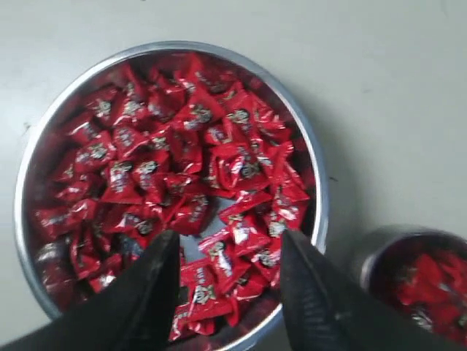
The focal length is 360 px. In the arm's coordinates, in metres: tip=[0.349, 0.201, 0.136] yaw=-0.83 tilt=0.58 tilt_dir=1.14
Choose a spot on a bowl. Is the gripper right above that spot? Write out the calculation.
Bowl: pixel (44, 148)
Spot straight below the gripper: (274, 240)
Offset right in the picture: about -0.183 m
Offset up in the picture: about 0.067 m
Picture right, in the arm's axes = (cos(yaw), sin(yaw)) = (cos(-0.83), sin(-0.83)) = (0.675, -0.738)
Picture up, in the arm's axes = (-sin(yaw), cos(yaw)) = (0.738, 0.675)
Move = offset right * picture right + offset up * picture up = -0.183 * (0.675, -0.738) + 0.067 * (0.738, 0.675) = (-0.074, 0.180) m
New position = tip + move = (0.349, 0.201) + (-0.074, 0.180) = (0.275, 0.381) m
Length of the move = sqrt((-0.074)^2 + 0.180^2) = 0.195 m
Lined up (within 0.02 m)? 0.195 >= 0.02, so no
